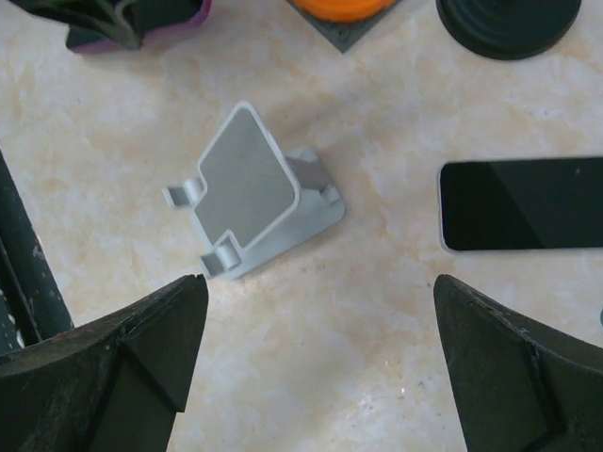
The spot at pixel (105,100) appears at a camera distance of 354 millimetres.
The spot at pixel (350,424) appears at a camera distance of 297 millimetres.
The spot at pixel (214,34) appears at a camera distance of 350 millimetres.
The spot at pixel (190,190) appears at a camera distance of 273 millimetres.
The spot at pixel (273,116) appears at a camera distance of 335 millimetres.
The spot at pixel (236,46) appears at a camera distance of 346 millimetres.
